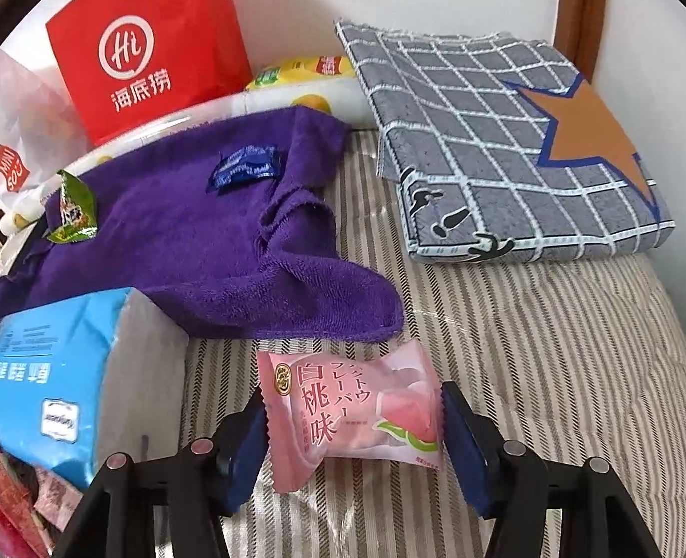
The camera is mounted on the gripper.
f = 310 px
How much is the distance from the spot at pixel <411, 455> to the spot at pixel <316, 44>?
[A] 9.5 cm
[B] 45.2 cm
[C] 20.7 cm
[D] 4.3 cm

B

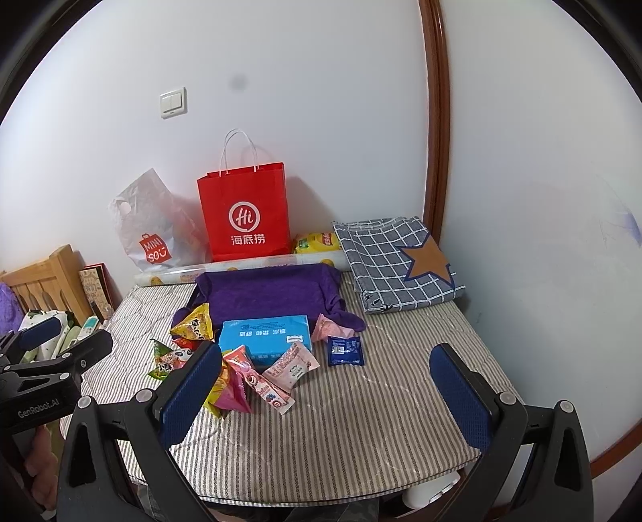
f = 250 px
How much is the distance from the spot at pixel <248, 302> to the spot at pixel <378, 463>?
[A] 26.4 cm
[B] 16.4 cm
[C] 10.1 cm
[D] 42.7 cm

D

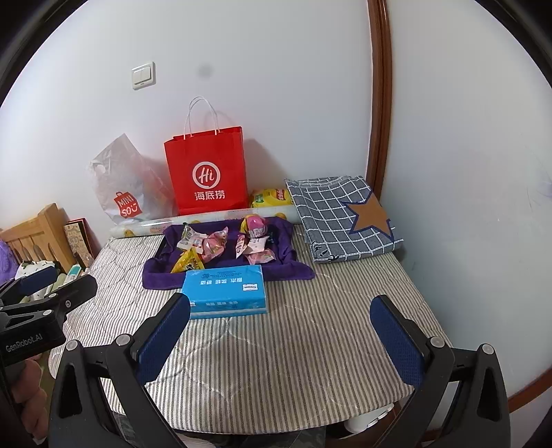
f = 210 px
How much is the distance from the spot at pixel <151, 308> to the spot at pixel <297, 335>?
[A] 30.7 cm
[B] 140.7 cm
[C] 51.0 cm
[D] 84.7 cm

A

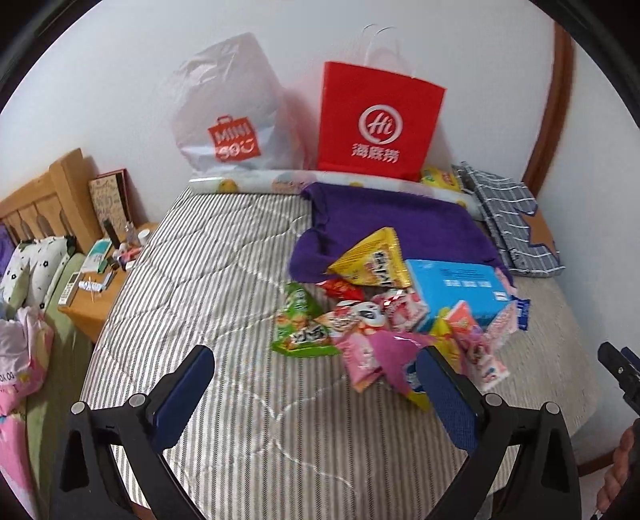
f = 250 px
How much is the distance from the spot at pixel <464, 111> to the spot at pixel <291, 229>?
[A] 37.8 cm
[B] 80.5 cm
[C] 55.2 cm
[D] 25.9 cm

C

